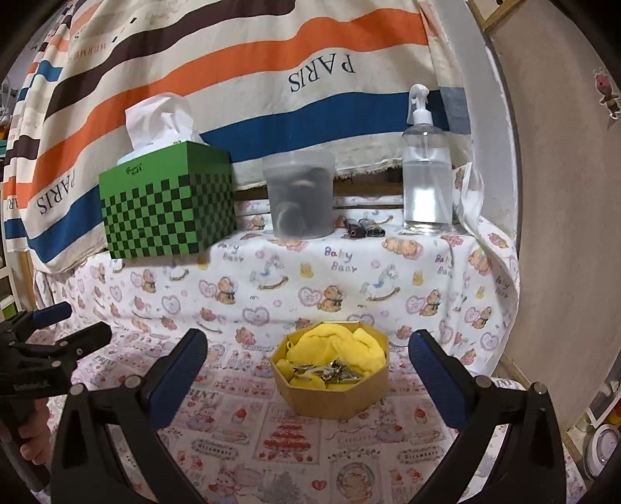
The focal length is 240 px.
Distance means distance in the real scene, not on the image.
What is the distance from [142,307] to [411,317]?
0.395 meters

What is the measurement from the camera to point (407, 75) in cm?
24.0

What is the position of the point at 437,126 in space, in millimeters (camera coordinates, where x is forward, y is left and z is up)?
(250, -174, 183)

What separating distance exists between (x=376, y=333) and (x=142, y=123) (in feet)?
1.483

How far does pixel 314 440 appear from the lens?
16.0 cm

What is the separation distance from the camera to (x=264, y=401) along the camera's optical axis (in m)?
0.211

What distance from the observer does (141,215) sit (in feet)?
0.793

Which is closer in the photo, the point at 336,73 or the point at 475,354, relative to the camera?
the point at 336,73

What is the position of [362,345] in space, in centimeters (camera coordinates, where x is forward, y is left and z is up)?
(25.1, -6.0, -9.5)

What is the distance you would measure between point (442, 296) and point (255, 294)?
23.5 cm

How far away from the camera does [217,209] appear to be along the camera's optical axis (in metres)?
0.303

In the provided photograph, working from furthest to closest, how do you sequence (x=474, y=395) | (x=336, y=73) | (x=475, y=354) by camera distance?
1. (x=475, y=354)
2. (x=336, y=73)
3. (x=474, y=395)

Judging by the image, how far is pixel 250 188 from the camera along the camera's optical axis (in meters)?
0.355

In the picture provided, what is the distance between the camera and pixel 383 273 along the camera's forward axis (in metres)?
0.256

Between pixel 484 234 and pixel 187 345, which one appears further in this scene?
pixel 484 234

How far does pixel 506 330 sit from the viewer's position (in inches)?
9.36

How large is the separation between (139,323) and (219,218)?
234 millimetres

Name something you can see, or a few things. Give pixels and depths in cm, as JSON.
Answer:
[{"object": "jewelry", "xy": [324, 372], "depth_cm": 22.4}, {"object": "octagonal box", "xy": [333, 399], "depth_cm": 17.5}]
